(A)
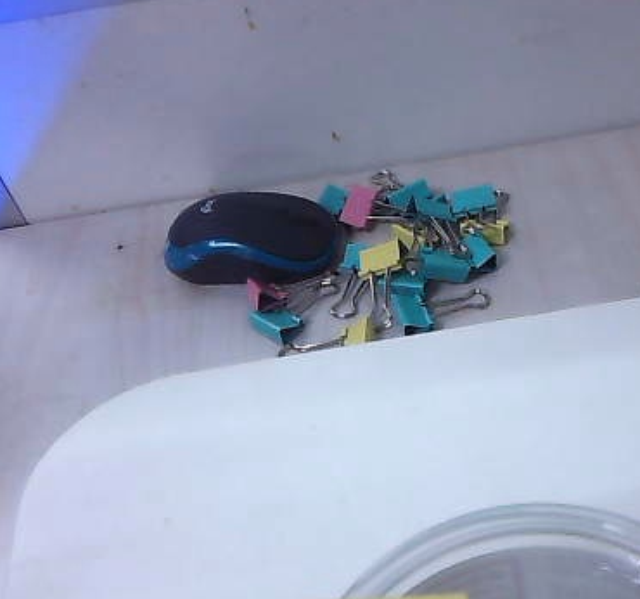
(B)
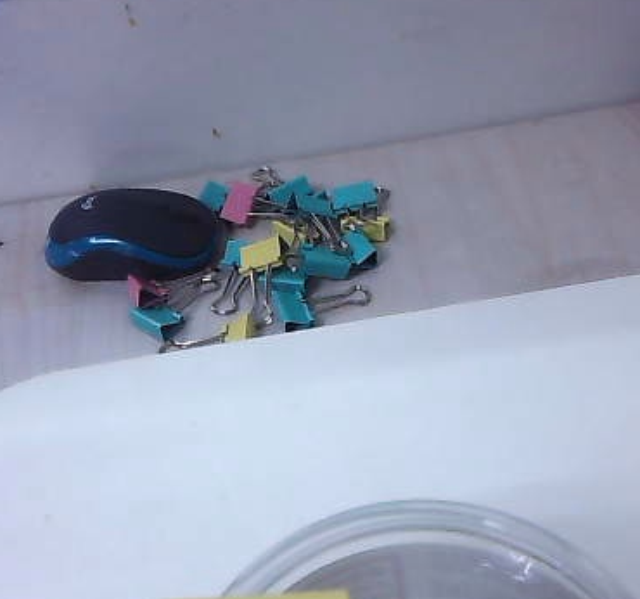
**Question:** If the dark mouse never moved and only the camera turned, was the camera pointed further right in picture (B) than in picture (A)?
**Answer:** Yes.

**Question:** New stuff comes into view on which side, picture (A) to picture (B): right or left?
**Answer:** Right.

